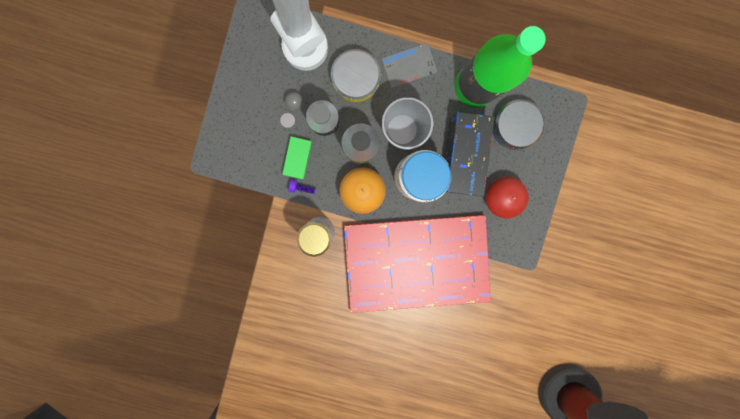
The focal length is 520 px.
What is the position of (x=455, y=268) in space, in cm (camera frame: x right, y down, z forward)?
(15.1, 10.4, 91.4)

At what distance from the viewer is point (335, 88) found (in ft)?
2.905

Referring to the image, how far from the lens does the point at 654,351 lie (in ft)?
3.132

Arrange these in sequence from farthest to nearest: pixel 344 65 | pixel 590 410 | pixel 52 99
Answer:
pixel 52 99
pixel 344 65
pixel 590 410

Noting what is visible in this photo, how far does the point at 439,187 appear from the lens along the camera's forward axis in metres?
0.800

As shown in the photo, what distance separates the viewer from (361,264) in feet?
2.985

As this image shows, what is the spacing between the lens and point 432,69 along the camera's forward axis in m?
0.918

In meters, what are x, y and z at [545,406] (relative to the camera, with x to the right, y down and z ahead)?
(0.311, 0.348, 0.921)

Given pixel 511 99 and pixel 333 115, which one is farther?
pixel 511 99

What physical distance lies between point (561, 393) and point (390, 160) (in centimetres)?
50.5

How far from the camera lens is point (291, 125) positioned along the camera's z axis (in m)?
0.916

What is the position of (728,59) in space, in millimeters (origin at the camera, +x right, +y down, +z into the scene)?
(1286, -537, 1868)

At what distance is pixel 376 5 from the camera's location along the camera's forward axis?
5.999 feet

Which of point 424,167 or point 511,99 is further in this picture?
point 511,99

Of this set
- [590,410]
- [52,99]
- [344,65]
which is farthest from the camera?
[52,99]

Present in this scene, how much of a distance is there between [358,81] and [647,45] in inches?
57.15

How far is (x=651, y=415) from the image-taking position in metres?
0.961

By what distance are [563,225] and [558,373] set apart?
26.1cm

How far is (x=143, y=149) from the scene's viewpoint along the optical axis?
1.834 meters

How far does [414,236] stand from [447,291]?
0.378ft

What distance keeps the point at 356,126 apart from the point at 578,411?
1.903 ft

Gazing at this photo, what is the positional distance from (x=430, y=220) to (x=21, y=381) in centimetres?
176.5

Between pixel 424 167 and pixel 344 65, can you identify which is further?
pixel 344 65
